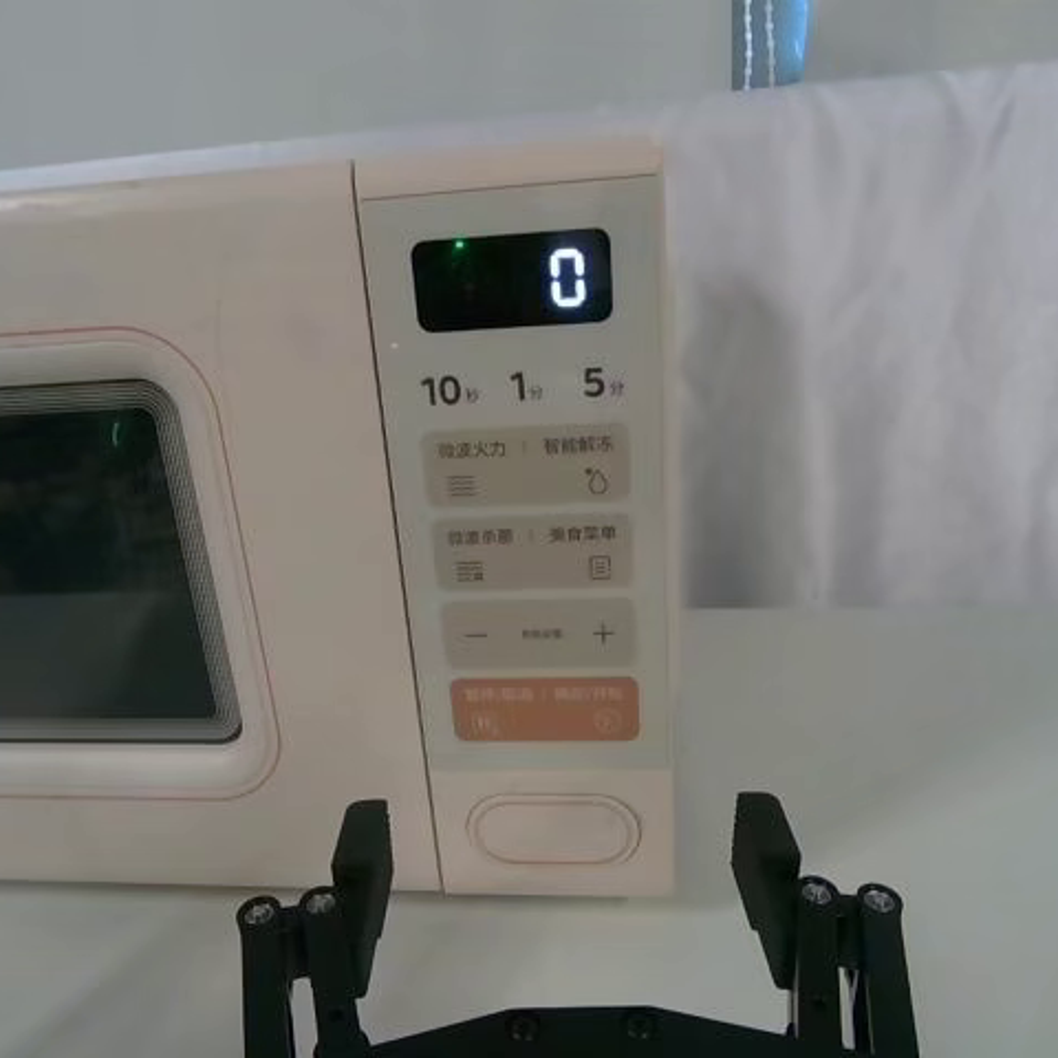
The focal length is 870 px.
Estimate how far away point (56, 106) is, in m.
0.76
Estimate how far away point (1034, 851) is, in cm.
32.3
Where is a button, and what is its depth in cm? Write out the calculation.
Pixel: (556, 829)
Endpoints: (468, 829), (640, 829)
Size in the image = 640 - 468 = 172 px
Real size ~ 5.7 cm
Distance from the camera = focal length * real size / size in the image = 870 * 5.7 / 172 = 28.8 cm
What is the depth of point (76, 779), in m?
0.30
